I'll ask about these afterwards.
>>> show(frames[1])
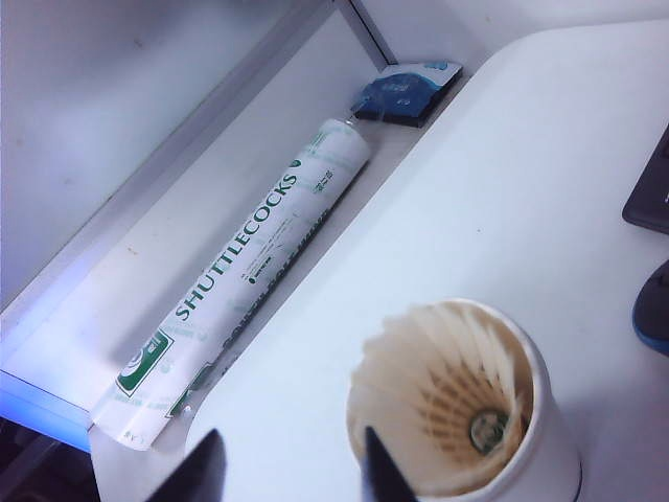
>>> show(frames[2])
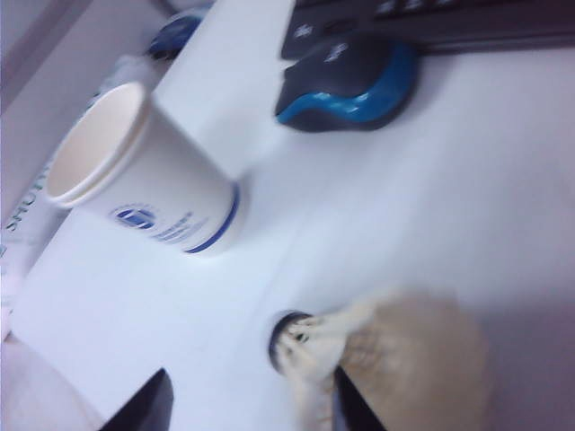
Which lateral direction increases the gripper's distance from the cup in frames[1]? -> Left.
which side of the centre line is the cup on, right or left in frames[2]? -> Left.
